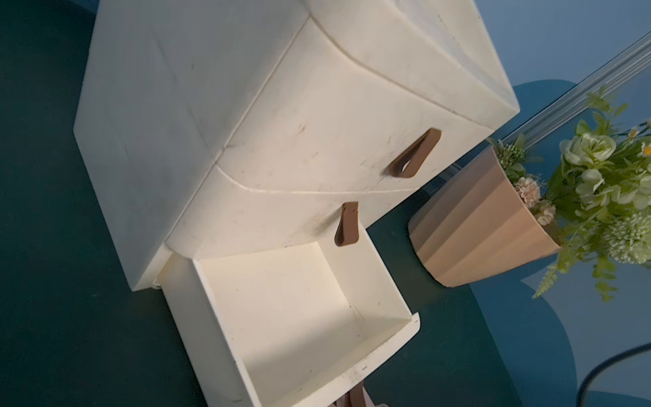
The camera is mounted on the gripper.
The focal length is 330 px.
greater camera distance (the surface at 363,217, the surface at 68,221) ... surface at 363,217
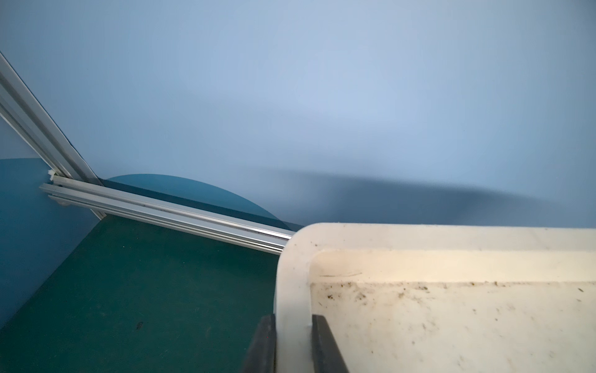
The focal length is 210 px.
greater camera distance (the surface at 529,207, the surface at 521,276) ... surface at 529,207
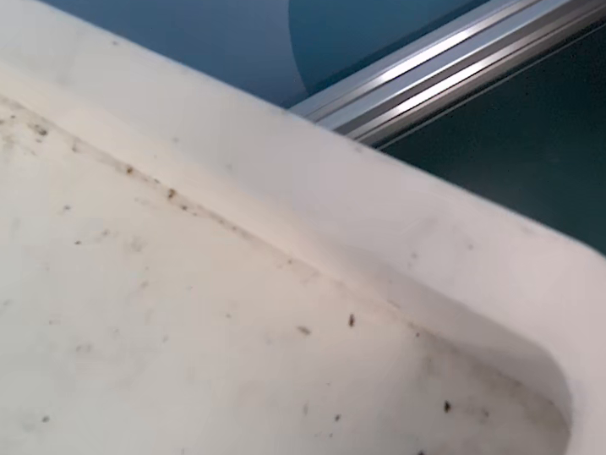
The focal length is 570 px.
greater camera distance (the surface at 518,85, the surface at 95,33) ... surface at 518,85
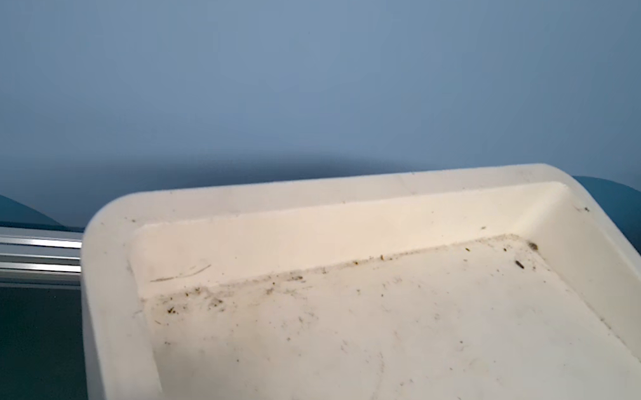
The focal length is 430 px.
greater camera distance (the surface at 51,144, the surface at 152,254) ... surface at 51,144
